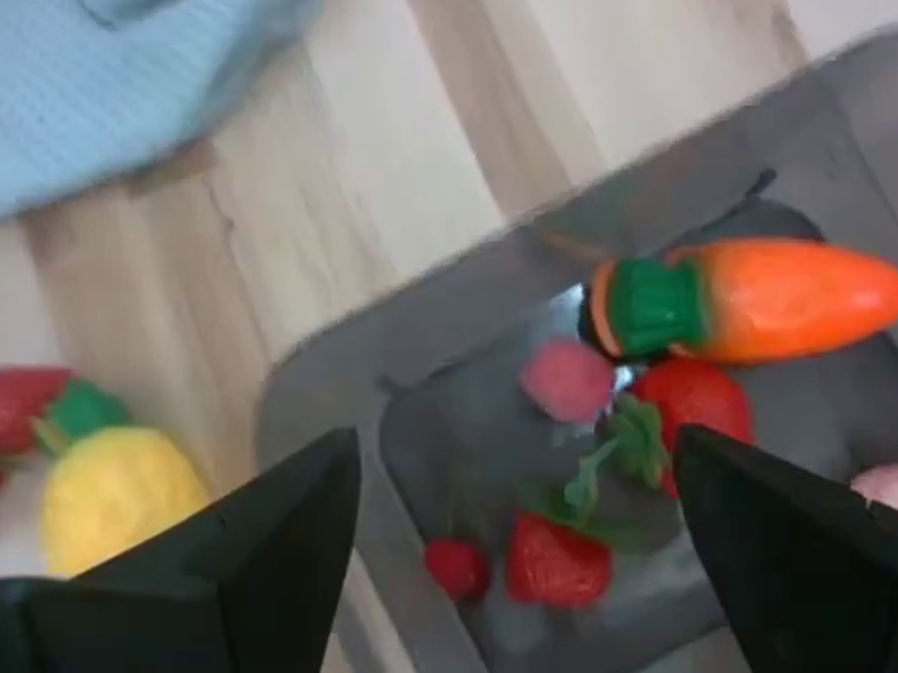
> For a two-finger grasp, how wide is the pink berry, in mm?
About 29 millimeters.
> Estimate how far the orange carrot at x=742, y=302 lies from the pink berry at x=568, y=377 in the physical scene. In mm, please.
It's about 56 millimeters.
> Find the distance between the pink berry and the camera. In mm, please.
Its depth is about 195 millimeters.
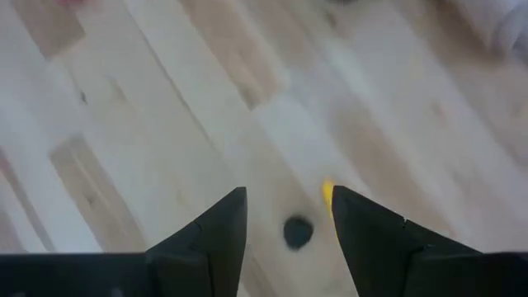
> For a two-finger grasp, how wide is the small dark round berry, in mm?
About 24 millimeters.
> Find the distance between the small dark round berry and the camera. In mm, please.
Its depth is about 224 millimeters.
